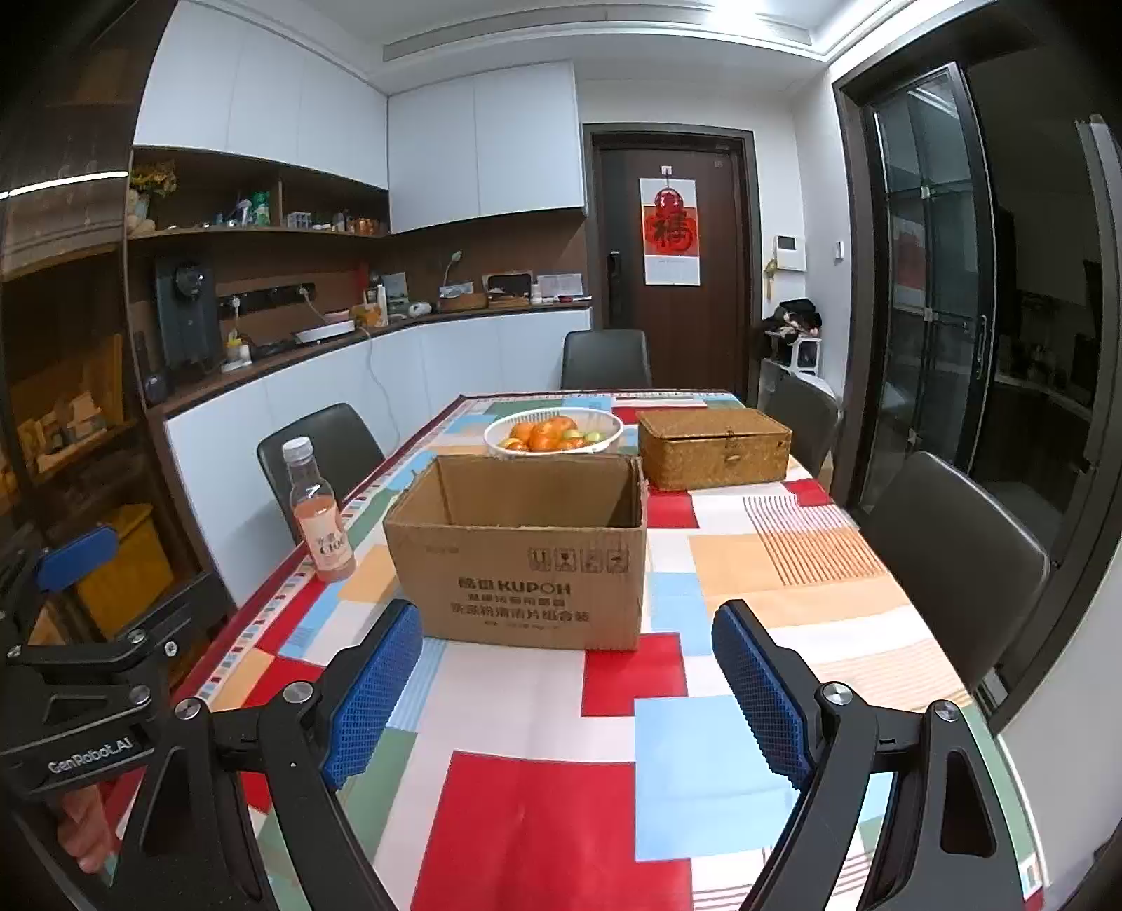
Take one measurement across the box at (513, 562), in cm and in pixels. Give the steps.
True size ≈ 20.1 cm
Opposite edges: (512, 644), (516, 459)
Size in pixels = √((516 − 512)² + (644 − 459)²) = 185 px
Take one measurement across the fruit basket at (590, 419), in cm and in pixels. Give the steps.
True size ≈ 26.4 cm
Opposite edges: (484, 436), (622, 427)
Size in pixels = √((622 − 484)² + (436 − 427)²) = 138 px
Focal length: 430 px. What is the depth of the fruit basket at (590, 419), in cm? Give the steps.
Depth = focal length × true size ÷ size in pixels = 430 × 26.4 ÷ 138 = 82.3 cm
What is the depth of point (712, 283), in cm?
229.3
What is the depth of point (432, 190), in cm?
175.5
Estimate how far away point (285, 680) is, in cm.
35.9
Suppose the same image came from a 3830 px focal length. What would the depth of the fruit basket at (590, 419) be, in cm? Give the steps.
Depth = focal length × true size ÷ size in pixels = 3830 × 26.4 ÷ 138 = 732.7 cm
